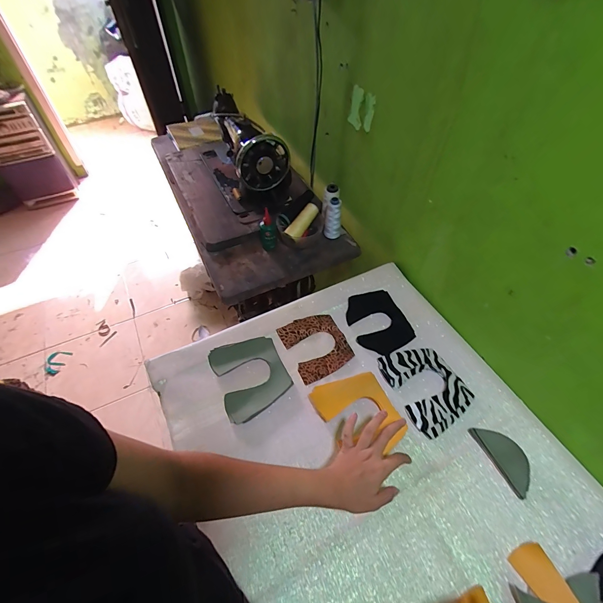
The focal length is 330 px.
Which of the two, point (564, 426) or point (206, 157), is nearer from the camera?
point (564, 426)

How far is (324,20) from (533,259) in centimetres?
68.4

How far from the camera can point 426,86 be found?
1.871 ft

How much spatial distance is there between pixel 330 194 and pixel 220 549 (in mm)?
769

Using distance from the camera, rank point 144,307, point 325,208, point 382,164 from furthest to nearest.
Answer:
1. point 144,307
2. point 325,208
3. point 382,164

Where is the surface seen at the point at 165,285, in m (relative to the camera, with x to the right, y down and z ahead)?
(-0.786, -0.090, 1.883)

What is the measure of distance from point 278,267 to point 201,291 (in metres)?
0.965

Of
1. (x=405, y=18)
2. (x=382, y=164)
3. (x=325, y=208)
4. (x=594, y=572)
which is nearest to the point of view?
(x=594, y=572)

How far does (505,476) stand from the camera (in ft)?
1.764

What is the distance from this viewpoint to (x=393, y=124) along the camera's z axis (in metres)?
0.686

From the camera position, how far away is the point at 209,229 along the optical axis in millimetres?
867

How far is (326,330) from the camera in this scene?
709mm

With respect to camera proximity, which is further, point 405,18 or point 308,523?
point 405,18

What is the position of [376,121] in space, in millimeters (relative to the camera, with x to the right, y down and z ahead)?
(167, -403, 729)

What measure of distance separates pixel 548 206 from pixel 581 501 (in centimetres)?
46.6

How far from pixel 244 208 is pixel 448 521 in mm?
848

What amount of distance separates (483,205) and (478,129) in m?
0.120

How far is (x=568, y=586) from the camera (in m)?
0.437

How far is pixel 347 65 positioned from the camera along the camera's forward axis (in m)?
0.740

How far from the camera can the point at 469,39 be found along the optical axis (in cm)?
47.7

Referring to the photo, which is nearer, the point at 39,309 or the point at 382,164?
the point at 382,164

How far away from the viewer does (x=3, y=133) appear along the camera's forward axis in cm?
197.3

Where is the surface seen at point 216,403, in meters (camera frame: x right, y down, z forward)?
(-0.159, 0.193, 0.615)
